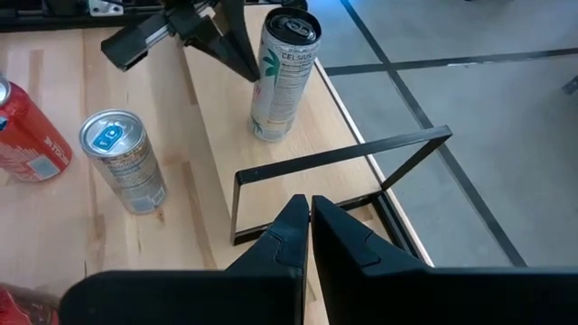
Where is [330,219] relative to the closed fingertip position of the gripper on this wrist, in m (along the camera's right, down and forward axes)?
(0.002, -0.002, -0.026)

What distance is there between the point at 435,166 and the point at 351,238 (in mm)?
1700

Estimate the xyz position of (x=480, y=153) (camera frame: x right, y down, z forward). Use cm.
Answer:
(111.7, -3.5, 168.5)

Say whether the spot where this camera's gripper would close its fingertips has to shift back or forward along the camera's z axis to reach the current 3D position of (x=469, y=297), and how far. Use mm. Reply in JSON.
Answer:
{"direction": "back", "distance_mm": 74}

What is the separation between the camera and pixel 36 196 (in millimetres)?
343

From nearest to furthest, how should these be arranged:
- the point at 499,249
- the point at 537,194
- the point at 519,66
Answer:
1. the point at 499,249
2. the point at 537,194
3. the point at 519,66

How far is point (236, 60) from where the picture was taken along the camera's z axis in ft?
0.897

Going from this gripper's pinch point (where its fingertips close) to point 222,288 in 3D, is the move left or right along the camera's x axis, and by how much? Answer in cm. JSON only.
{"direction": "left", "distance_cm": 1.8}

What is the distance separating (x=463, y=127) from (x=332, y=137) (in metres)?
1.707

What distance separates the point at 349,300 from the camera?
6.5cm

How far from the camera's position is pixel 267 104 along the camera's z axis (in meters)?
0.320

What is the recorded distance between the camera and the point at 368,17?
2.222m

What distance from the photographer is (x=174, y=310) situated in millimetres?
35

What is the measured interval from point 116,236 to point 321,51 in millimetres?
1823

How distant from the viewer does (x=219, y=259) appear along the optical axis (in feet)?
1.131

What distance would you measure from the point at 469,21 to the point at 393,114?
58.84 inches

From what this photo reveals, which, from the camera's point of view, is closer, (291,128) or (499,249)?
(291,128)

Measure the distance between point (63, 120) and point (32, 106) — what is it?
116mm

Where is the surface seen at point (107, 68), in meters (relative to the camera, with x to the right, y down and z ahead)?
(-0.283, -0.145, 0.460)

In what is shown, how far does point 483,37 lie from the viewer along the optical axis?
2.374m

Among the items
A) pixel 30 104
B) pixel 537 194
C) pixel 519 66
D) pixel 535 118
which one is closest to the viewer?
pixel 30 104

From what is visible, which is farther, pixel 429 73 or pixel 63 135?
pixel 429 73

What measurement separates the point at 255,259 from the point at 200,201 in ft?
1.093

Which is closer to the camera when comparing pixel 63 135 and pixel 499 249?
pixel 63 135

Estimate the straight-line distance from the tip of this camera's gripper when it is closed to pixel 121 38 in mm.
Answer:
207

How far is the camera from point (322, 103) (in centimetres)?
44.0

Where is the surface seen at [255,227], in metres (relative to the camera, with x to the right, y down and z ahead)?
(-0.035, 0.076, 0.327)
